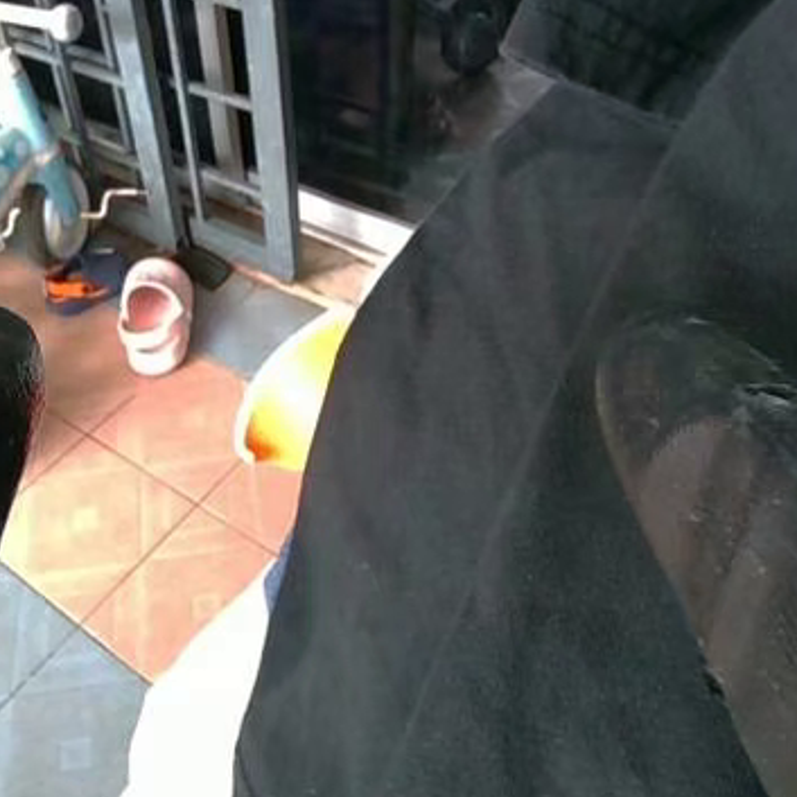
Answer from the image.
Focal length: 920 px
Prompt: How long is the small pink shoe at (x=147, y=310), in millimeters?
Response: Around 156 millimeters

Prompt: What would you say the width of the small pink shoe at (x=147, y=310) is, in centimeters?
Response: Around 9.7 centimeters

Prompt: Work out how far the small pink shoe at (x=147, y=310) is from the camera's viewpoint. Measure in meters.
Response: Around 1.192 meters

